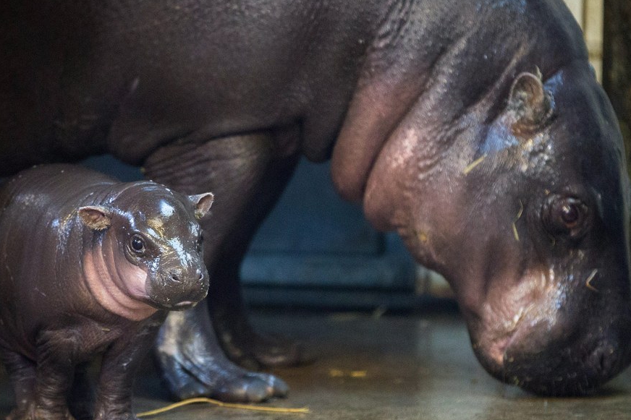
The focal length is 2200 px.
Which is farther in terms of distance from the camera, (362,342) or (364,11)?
(362,342)

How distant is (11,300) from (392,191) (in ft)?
6.14

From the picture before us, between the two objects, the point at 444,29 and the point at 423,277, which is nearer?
the point at 444,29

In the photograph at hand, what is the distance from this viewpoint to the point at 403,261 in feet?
40.0

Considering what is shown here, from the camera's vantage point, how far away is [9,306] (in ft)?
19.7

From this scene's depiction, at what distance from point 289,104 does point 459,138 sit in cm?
57

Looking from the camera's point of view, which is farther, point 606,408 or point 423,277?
point 423,277

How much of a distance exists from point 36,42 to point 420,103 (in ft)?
4.25

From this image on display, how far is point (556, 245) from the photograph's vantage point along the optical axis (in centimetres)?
704

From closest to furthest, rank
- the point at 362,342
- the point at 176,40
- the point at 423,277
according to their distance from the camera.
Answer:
the point at 176,40 < the point at 362,342 < the point at 423,277

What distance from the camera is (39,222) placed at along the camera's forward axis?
5971 mm

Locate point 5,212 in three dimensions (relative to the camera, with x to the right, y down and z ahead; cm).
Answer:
(-87, 1, 619)

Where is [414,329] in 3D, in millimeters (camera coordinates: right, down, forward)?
(493, 596, 10967)

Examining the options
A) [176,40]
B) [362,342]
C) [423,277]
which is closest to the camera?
[176,40]

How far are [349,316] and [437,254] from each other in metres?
4.65

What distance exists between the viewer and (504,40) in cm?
729

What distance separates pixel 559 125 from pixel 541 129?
0.06 meters

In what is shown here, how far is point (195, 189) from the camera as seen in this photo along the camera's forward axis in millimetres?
7125

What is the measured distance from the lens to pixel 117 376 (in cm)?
592

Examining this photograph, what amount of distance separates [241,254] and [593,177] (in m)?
2.08

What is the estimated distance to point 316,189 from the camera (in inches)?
490

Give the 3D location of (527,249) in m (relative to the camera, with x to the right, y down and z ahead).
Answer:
(0.68, 0.13, 7.04)

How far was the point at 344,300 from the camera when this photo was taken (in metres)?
12.3
